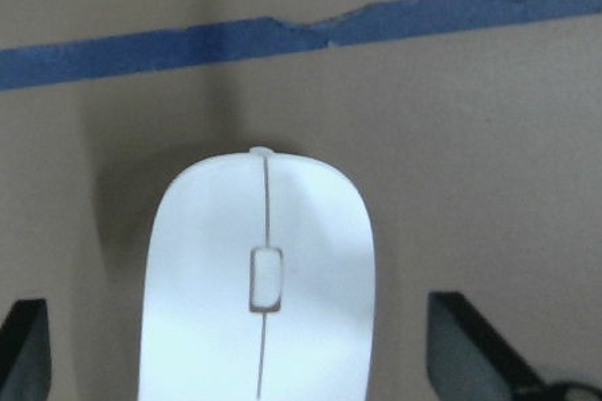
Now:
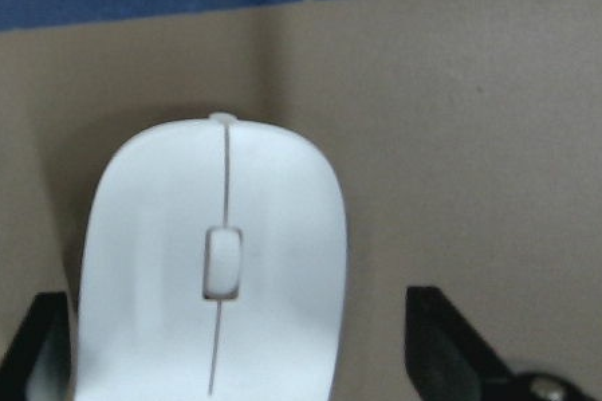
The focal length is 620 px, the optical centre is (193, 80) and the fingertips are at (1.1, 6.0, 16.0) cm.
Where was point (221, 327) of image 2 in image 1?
[266, 337]
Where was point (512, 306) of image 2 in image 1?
[531, 316]
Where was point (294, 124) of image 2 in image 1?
[324, 154]
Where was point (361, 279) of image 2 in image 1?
[389, 292]
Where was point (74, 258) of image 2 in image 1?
[132, 278]
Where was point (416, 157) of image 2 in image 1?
[434, 182]
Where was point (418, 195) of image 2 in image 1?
[438, 215]
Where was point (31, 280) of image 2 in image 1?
[94, 299]
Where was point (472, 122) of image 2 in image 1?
[483, 149]
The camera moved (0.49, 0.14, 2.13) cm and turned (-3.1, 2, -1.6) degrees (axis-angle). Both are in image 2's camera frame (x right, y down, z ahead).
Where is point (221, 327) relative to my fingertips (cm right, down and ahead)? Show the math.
Match in image 1: (266, 337)
Lens distortion: small
With the camera's turn undone = (266, 337) rotated by (3.1, -2, 1.6) degrees = (236, 299)
Shift in y = 299 - 327 = -28 px
Pixels from centre = 299 - 80 = 219 px
Depth = (focal length * move down - pixels from centre * move ahead) / shift = (620 * 0.14 - 219 * 2.13) / (-28) = (86.8 - 466.47) / (-28) = -379.67 / (-28) = 13.6 cm
Right of the camera = (x - centre x) * depth / focal length = (221 - 193) * 13.6 / 620 = 0.6 cm
Down from the camera = (y - centre y) * depth / focal length = (327 - 80) * 13.6 / 620 = 5.4 cm
From the fingertips = (right, down, depth) - fingertips = (0.6, 5.4, 13.6) - (1.1, 6.0, 16.0) = (-0.5, -0.6, -2.4) cm
Would the fingertips close on that exact spot? yes
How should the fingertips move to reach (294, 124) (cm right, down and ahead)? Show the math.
Match in image 1: (324, 154)
Lens distortion: small
With the camera's turn undone = (324, 154) rotated by (3.1, -2, 1.6) degrees = (299, 123)
Shift in x = 299 - 294 = 5 px, too small to triangulate
Depth ≈ 14.2 cm
Right of the camera = (x - centre x) * depth / focal length = (294 - 193) * 14.2 / 620 = 2.3 cm
Down from the camera = (y - centre y) * depth / focal length = (124 - 80) * 14.2 / 620 = 1.0 cm
From the fingertips = (right, down, depth) - fingertips = (2.3, 1.0, 14.2) - (1.1, 6.0, 16.0) = (1.2, -5.0, -1.8) cm
Would the fingertips close on that exact spot? no
